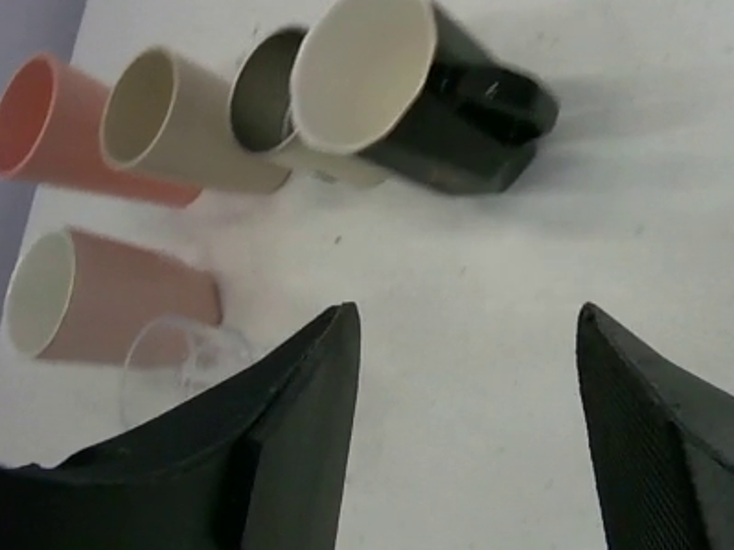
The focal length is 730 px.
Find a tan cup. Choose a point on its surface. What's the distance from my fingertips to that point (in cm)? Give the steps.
Where the fingertips would meet: at (464, 310), depth ≈ 14.9 cm
Tan cup: at (192, 146), depth ≈ 42.4 cm
Forward = object depth - fingertip depth = 42.4 - 14.9 = 27.5 cm
Right of the fingertips ≈ -16.2 cm
Down from the fingertips ≈ -6.3 cm
Distance = √(forward² + right² + down²) = √(27.5² + (-16.2)² + (-6.3)²) = 32.5 cm
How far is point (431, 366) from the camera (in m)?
0.388
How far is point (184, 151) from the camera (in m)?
0.425
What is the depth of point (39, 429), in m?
0.604
